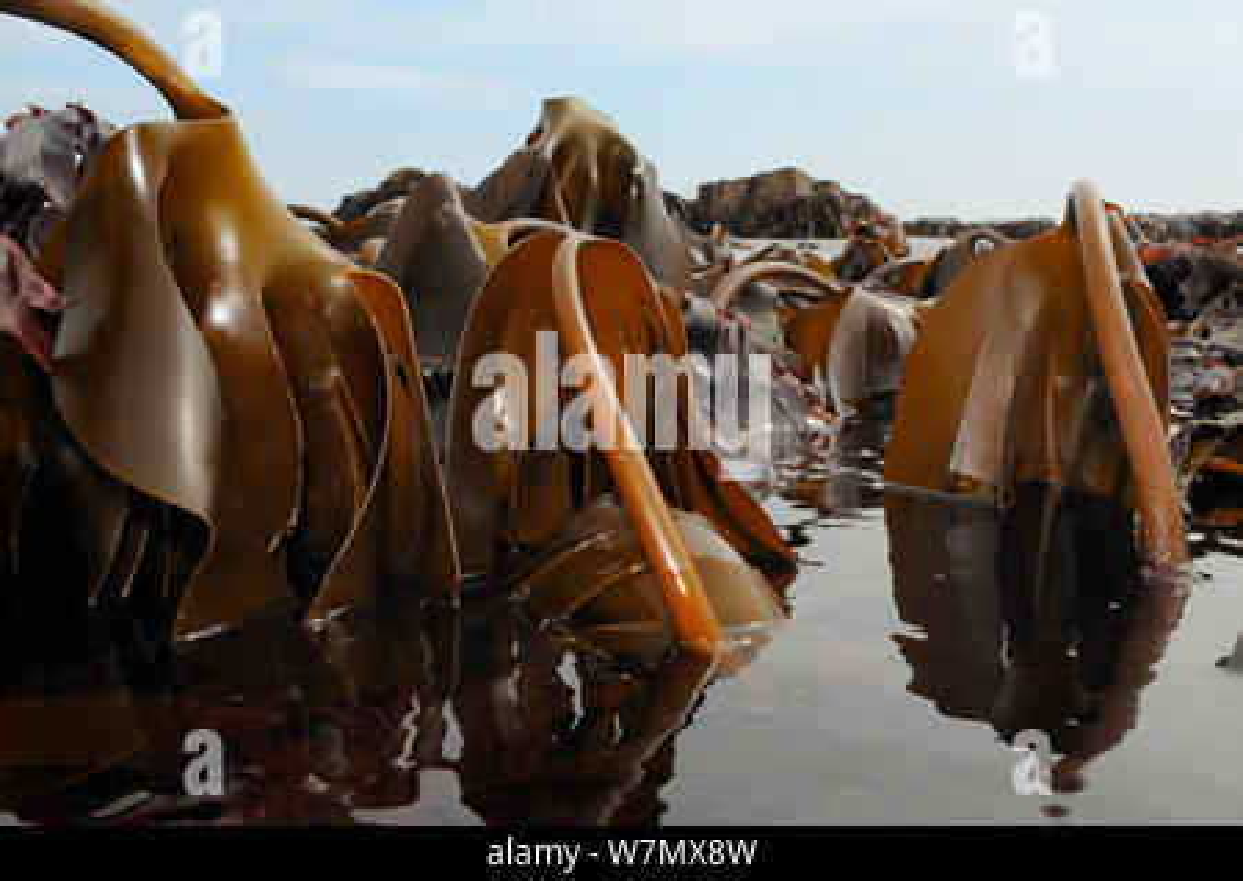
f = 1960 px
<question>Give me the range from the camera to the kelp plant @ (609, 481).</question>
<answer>Somewhere near 2.30 meters.</answer>
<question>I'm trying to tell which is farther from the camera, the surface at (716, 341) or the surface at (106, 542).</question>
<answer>It's the surface at (716, 341).</answer>
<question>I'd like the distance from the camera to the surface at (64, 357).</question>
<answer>Maybe 2.07 meters.</answer>
